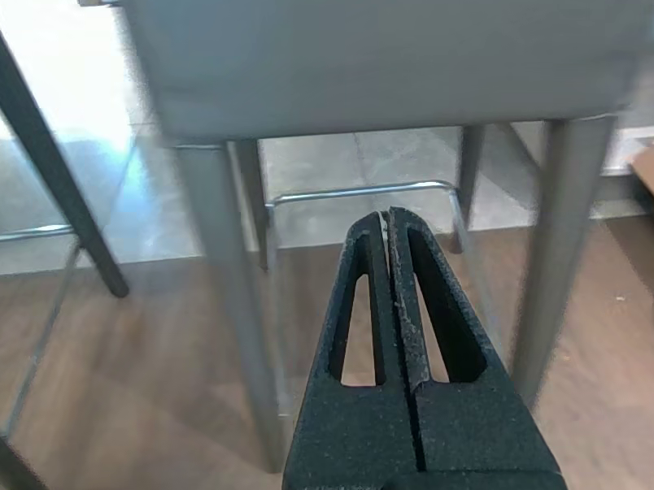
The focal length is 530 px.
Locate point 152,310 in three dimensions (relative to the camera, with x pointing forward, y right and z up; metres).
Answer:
(1.003, -0.327, -0.124)

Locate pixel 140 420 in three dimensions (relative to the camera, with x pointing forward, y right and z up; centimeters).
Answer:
(83.8, -29.3, -27.7)

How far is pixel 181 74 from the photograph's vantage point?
0.377 metres

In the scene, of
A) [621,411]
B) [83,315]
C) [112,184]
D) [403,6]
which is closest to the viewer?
[403,6]

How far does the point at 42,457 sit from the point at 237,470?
0.300 metres

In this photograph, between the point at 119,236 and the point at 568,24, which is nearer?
the point at 568,24

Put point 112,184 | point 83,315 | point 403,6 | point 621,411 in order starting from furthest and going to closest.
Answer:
point 112,184, point 83,315, point 621,411, point 403,6

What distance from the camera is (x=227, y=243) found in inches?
19.02

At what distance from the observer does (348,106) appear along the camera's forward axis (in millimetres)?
400

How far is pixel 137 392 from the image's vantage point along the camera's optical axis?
34.50 inches

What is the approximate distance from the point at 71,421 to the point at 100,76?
4.248 feet

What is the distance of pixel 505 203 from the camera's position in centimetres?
115.2

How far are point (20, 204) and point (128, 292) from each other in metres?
0.457

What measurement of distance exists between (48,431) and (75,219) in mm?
336

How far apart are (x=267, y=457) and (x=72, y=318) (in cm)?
49.8

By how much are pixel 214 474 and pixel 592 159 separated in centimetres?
64.8

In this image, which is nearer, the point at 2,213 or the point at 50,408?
the point at 50,408

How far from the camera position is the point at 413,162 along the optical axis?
129.6 centimetres

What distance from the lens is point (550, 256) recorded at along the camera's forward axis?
52.6 centimetres

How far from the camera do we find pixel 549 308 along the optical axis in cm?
57.0

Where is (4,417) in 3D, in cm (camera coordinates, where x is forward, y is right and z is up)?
(85.7, -51.4, -27.6)

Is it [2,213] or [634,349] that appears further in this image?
[2,213]

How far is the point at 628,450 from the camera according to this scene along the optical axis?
0.741 meters
